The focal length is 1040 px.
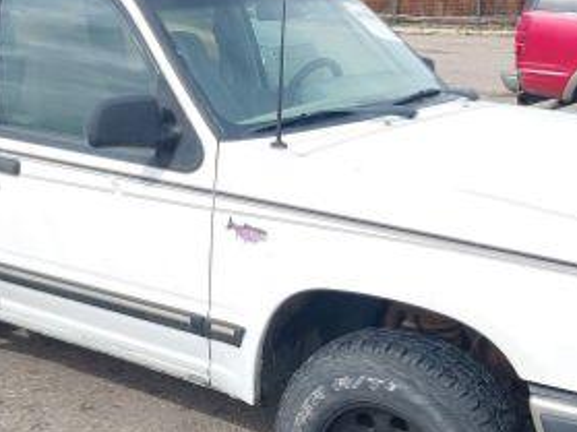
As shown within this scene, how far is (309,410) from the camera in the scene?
10.6 feet

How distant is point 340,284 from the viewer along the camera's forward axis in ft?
10.3

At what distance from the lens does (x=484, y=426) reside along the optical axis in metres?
2.97

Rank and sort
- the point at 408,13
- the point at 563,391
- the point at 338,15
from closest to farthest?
the point at 563,391
the point at 338,15
the point at 408,13

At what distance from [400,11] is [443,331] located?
22.1m

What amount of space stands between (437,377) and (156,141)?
3.78 feet

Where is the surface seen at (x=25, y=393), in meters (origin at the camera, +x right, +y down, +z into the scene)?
(-1.14, 0.77, 4.44)

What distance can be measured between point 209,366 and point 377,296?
0.77 metres

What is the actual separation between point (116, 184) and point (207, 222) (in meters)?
0.41

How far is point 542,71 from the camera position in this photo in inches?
365

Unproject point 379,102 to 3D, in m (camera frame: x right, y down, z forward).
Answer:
(0.35, -0.44, 4.00)

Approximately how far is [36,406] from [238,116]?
1667 mm

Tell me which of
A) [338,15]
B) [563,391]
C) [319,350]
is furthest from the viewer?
[338,15]

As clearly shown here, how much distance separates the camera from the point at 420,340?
10.3 ft

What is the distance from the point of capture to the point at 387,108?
3.90 metres

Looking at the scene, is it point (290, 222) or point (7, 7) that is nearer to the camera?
point (290, 222)

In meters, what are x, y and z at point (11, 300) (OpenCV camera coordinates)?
(-1.10, 0.34, 4.07)

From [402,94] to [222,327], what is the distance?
1304 millimetres

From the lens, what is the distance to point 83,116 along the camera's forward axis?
371 centimetres

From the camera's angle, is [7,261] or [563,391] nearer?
[563,391]

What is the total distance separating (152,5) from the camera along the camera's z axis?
3.65 m

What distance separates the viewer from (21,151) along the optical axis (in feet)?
12.5

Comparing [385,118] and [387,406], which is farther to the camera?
[385,118]
